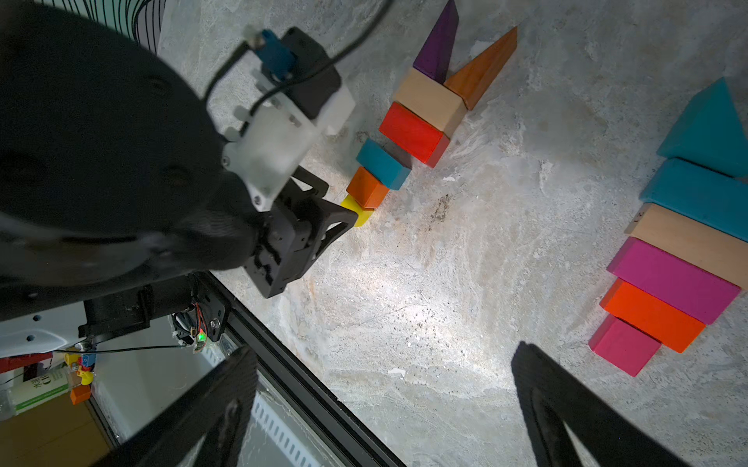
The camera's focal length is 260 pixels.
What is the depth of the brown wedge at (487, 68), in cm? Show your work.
Real size ≈ 6.4 cm
Endpoints: (458, 95), (517, 42)
Size in pixels = √((517 - 458)² + (95 - 42)²) = 79 px
Distance = focal length · real size / size in pixels = 260 · 6.4 / 79 = 21.1 cm
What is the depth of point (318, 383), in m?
0.332
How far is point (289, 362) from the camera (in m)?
0.349
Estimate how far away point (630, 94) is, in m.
0.198
